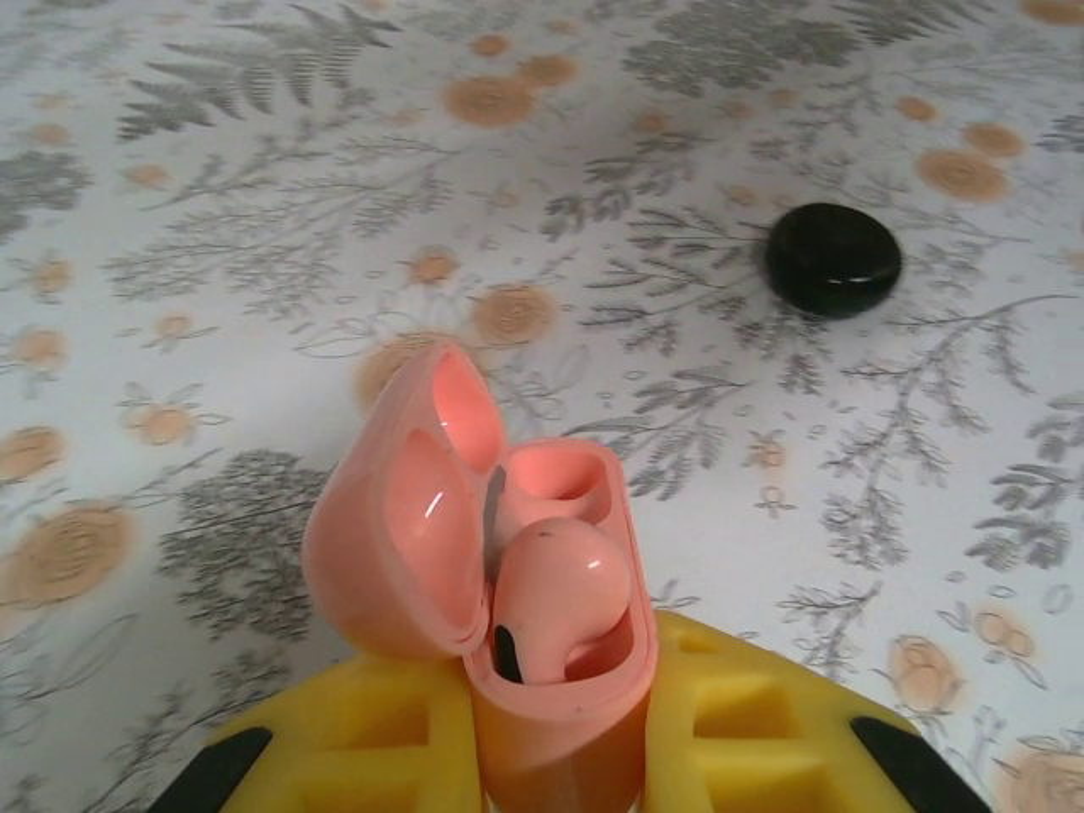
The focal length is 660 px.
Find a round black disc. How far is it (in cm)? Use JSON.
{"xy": [832, 258], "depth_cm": 22.8}
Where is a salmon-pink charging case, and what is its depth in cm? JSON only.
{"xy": [551, 593], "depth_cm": 6.8}
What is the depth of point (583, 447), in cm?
10.8
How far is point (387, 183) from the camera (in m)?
0.27
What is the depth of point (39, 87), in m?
0.31
